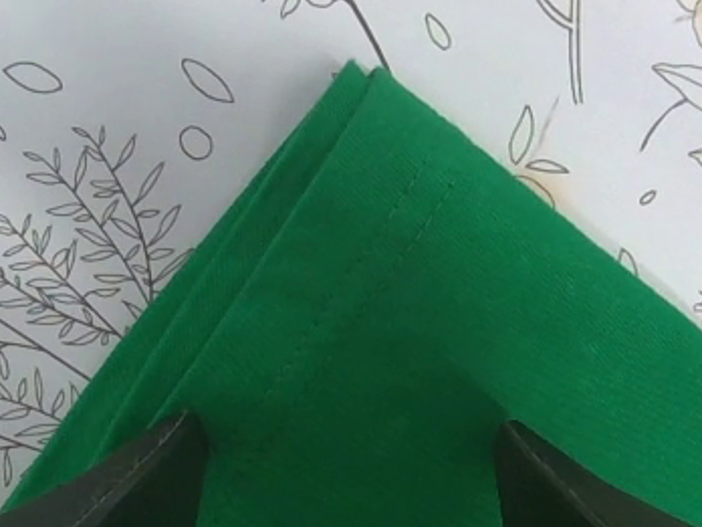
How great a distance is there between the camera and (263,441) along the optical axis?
0.492 feet

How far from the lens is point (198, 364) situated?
14.9cm

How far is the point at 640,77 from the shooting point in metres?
0.149

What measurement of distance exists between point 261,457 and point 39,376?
4.6 cm

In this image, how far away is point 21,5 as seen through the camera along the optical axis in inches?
5.81

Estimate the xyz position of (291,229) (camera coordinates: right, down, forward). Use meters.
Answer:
(-0.011, -0.006, 0.149)

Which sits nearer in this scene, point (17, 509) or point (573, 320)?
point (17, 509)

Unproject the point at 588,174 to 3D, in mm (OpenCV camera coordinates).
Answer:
(44, -16, 150)

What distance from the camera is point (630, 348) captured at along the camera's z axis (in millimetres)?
151

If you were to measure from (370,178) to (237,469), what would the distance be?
6.1 cm

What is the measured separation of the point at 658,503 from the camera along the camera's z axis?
0.154 meters

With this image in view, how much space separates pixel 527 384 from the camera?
151 millimetres

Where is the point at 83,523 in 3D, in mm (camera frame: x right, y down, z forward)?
(-32, 31, 91)

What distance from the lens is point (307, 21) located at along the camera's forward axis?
0.148 m

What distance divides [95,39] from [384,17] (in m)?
0.053

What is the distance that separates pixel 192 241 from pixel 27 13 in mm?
50

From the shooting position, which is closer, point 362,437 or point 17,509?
point 17,509

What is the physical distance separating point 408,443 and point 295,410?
2.3 cm

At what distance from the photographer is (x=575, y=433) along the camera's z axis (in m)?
0.152
